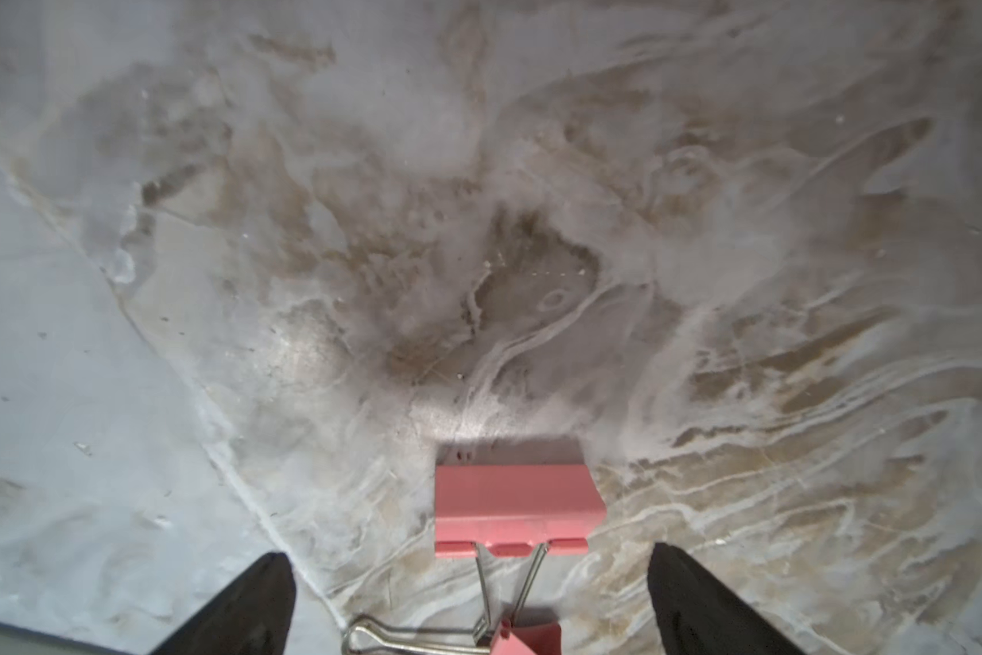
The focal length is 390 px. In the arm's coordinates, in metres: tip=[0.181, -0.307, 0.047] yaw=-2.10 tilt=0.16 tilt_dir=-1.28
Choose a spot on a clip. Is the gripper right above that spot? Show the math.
Clip: pixel (513, 507)
Going straight down, the gripper lands at: (463, 501)
Error right in the picture ≈ 0.015 m
Error up in the picture ≈ -0.003 m
Picture right, in the arm's axes = (cos(yaw), sin(yaw)) = (cos(-2.10), sin(-2.10)) = (-0.505, -0.863)
Picture up, in the arm's axes = (-sin(yaw), cos(yaw)) = (0.863, -0.505)
Move = error right · picture right + error up · picture up = 0.015 · (-0.505, -0.863) + (-0.003) · (0.863, -0.505) = (-0.010, -0.011) m
New position = tip + move = (0.181, -0.307) + (-0.010, -0.011) = (0.171, -0.318) m
Length of the move = √((-0.010)² + (-0.011)²) = 0.015 m
Lined up (within 0.02 m)? 0.015 < 0.02, so yes
